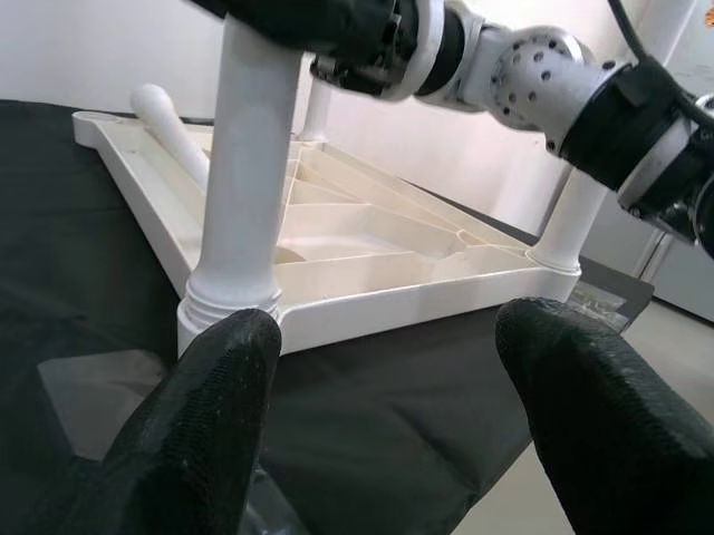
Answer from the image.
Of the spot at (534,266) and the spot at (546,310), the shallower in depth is the spot at (546,310).
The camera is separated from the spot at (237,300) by twenty-five centimetres.
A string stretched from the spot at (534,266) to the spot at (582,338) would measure forty-two centimetres.
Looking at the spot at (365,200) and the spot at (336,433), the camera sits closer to the spot at (336,433).
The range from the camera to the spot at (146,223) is thirty-eight centimetres.
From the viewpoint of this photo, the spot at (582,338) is seven centimetres away.
